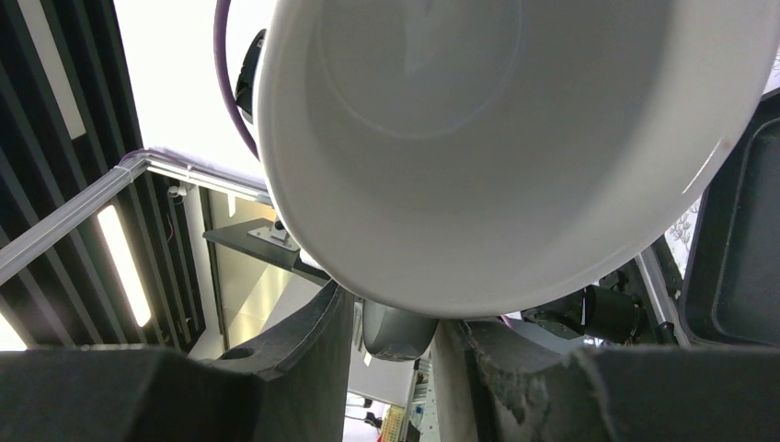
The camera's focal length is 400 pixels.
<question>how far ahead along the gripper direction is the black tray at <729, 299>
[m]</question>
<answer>0.101m.</answer>
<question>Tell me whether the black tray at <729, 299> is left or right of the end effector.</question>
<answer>Right.</answer>
